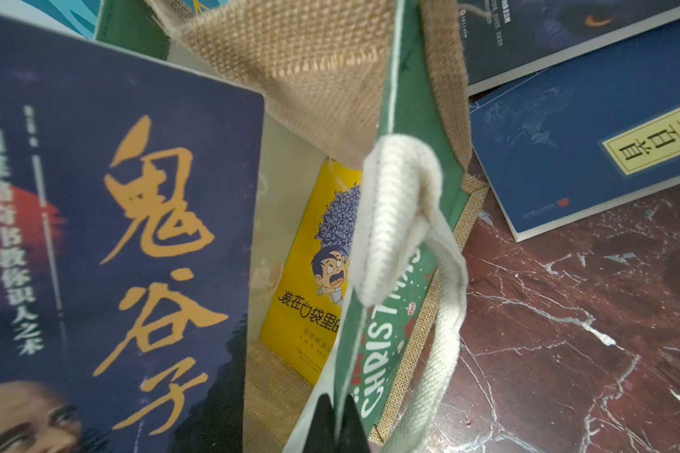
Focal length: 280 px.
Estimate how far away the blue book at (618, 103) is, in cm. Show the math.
True span ≈ 11.4 cm
Edge pixels: (599, 51), (652, 192)
Apparent span = √((652 − 599)² + (192 − 51)²) = 151 px
Distance from the camera = focal length × true span / apparent span = 280 × 11.4 / 151 = 21.1 cm
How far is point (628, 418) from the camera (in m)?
0.200
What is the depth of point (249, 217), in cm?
12.3
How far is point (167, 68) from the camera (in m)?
0.088
